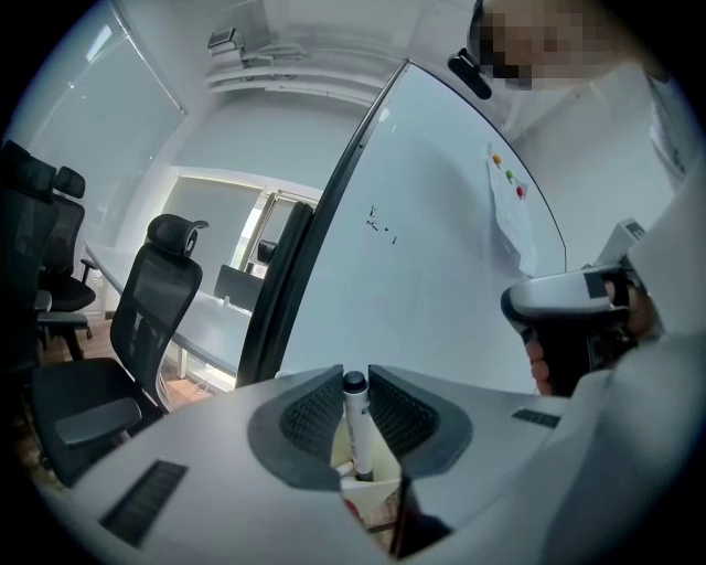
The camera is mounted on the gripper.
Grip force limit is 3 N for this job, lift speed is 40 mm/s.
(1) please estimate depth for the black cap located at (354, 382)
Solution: 9.7 centimetres
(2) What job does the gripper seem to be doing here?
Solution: It seems to be picking up or putting down a marker at a pale container.
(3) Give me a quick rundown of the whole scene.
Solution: Fisheye view of an office or meeting room with a large whiteboard, black mesh chairs and a long white table. A white-barreled marker sits upright between the gripper jaws, above a pale container. A person on the right is holding a grey and black handheld device.
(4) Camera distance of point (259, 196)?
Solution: 124.2 centimetres
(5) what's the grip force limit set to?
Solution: 3 N
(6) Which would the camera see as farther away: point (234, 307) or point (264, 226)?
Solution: point (264, 226)
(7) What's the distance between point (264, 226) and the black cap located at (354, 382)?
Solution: 147.2 centimetres
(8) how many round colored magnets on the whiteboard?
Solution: three
